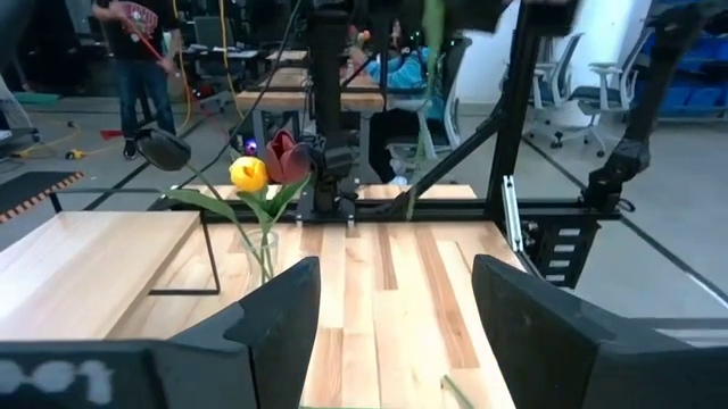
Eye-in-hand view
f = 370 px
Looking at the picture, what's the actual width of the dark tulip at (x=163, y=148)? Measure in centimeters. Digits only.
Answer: 3.0
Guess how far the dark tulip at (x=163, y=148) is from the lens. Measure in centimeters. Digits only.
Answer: 31.9
